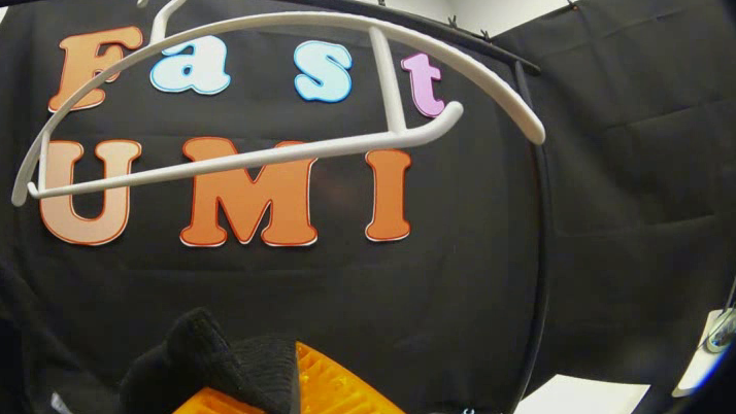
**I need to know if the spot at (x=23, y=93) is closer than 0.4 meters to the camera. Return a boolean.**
False

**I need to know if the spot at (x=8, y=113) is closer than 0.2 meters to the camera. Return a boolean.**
False

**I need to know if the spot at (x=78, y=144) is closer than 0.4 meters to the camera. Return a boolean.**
False

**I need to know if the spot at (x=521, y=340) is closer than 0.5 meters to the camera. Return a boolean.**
False

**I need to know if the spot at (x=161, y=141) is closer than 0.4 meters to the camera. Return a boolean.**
False

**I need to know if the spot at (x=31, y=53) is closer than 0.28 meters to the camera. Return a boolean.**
False

